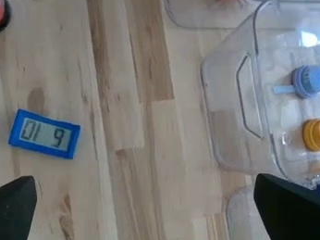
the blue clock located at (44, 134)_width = 1.3 inches
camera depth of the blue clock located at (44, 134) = 11.5 inches
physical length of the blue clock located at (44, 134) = 2.5 inches
